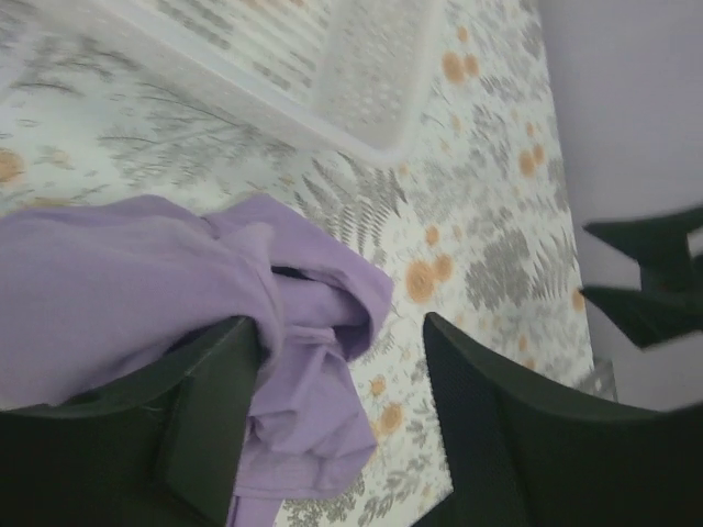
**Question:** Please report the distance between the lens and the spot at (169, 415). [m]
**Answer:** 0.077 m

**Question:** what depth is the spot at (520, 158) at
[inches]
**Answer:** 23.4 in

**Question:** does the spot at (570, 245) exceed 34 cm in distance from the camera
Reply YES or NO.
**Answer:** YES

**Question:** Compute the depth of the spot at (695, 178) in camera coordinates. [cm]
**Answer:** 58.5 cm

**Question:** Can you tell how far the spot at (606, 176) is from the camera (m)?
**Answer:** 0.662 m

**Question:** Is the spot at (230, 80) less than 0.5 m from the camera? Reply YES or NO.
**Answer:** YES

